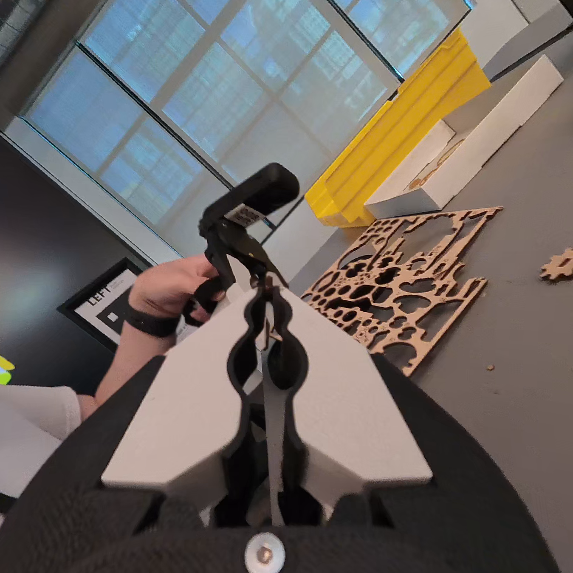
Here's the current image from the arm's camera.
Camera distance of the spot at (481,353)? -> 19 cm
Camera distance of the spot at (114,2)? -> 272 cm
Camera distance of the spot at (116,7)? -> 272 cm
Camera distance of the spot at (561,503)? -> 11 cm
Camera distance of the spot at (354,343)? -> 10 cm
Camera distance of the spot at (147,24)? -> 277 cm
